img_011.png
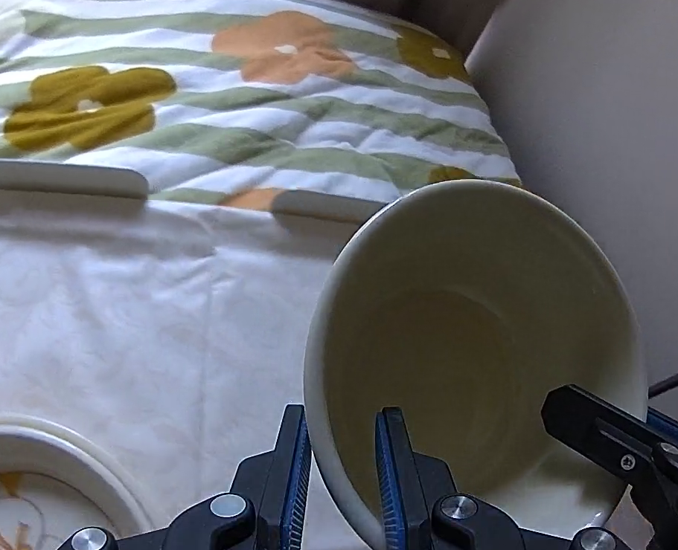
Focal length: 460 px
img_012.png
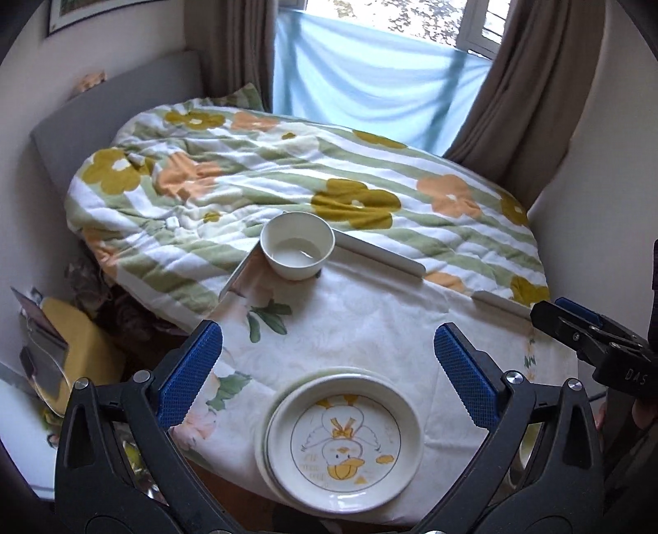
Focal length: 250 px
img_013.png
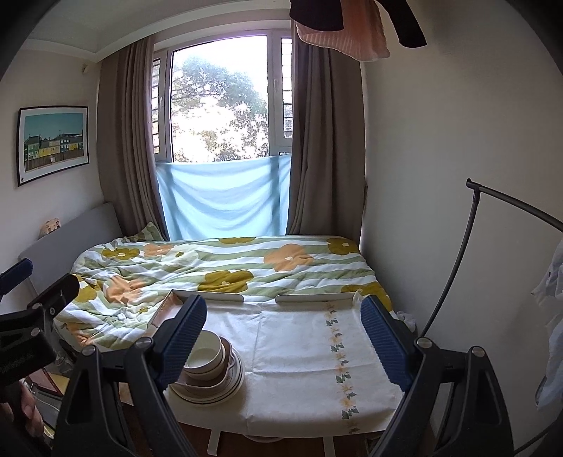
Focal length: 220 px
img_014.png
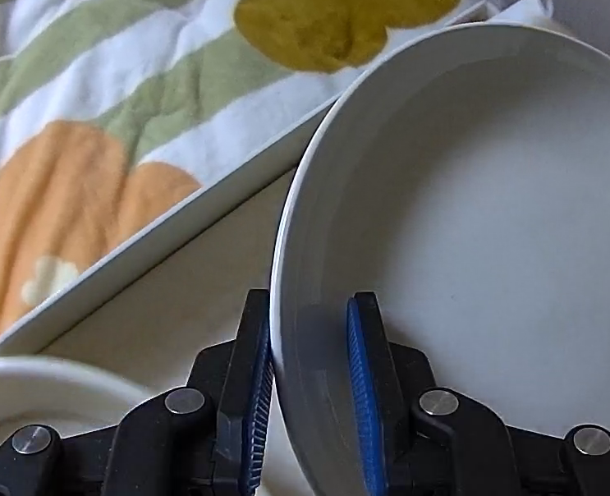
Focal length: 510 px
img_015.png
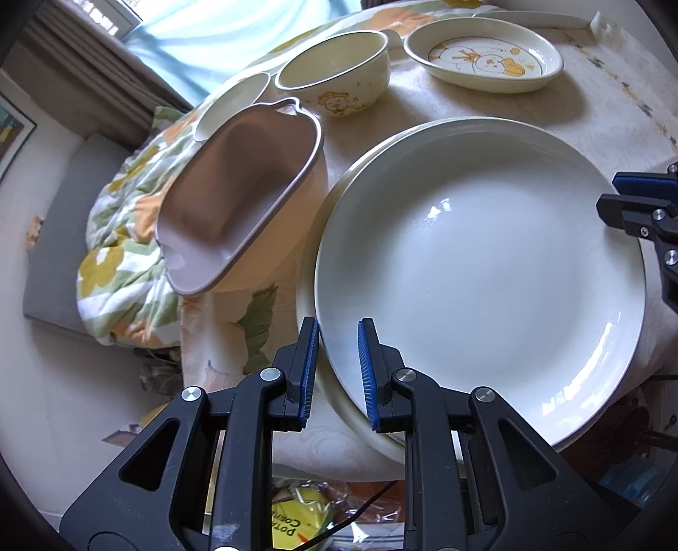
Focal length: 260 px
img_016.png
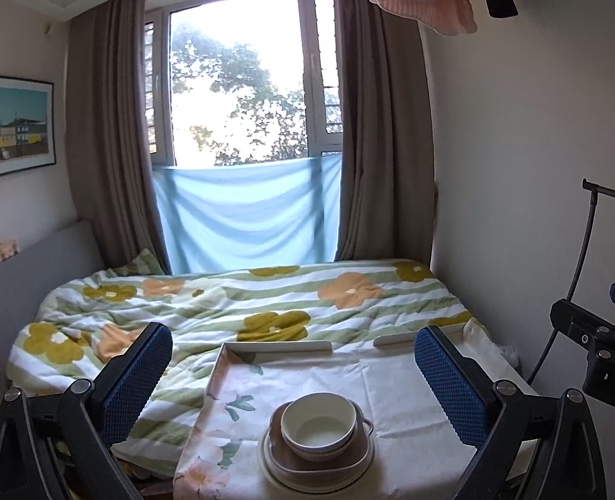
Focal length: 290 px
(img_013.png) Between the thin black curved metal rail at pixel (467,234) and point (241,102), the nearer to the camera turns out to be the thin black curved metal rail at pixel (467,234).
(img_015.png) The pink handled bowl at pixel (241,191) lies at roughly 0.246 m from the camera.
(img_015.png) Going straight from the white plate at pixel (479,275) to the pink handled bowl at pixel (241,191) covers 0.225 m.
